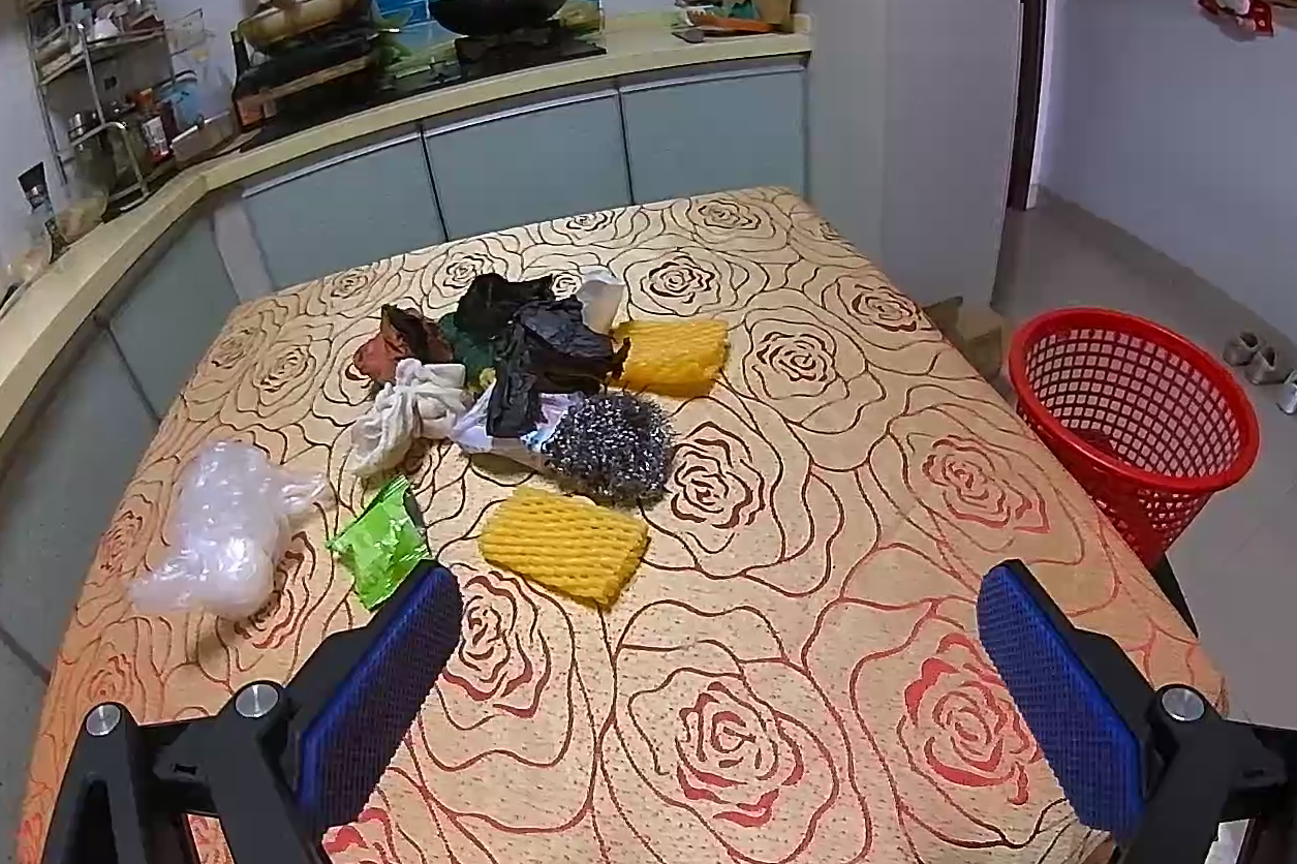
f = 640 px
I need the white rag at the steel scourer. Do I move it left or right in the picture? Right.
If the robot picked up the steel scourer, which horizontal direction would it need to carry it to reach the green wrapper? Left.
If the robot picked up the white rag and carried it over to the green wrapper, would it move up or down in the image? Down.
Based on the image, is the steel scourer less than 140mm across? Yes.
